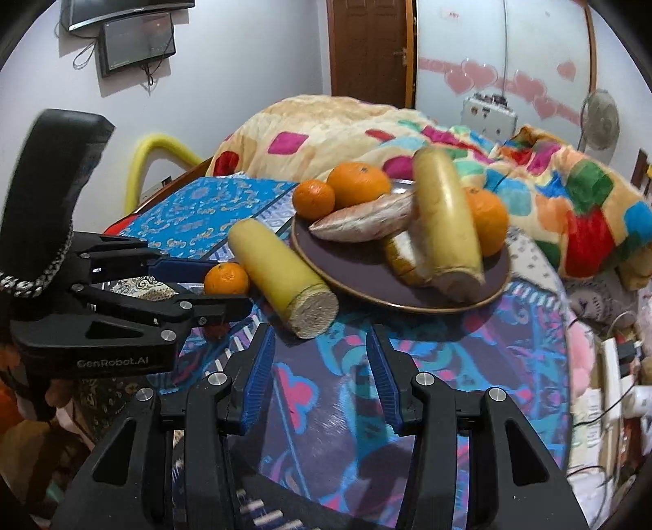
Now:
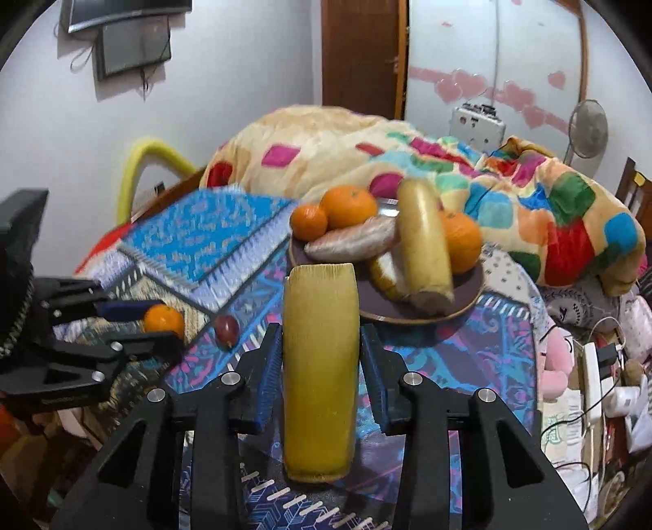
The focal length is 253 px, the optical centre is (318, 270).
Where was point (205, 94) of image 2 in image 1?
[211, 88]
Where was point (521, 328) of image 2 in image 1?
[552, 320]
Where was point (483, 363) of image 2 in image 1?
[515, 359]
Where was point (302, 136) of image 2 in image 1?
[310, 123]
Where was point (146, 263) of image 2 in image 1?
hidden
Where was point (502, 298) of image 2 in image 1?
[531, 285]
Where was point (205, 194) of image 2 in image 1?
[207, 180]
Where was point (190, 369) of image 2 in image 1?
hidden
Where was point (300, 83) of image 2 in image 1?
[307, 77]
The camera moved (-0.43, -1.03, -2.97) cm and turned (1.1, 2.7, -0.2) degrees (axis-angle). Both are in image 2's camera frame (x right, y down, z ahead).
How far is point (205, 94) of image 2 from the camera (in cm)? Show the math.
Same point in image 1: (211, 88)
Lens distortion: too large to triangulate
Depth ≈ 115.5 cm
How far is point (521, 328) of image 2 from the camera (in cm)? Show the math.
Same point in image 1: (552, 320)
Lens distortion: too large to triangulate
Depth ≈ 17.5 cm
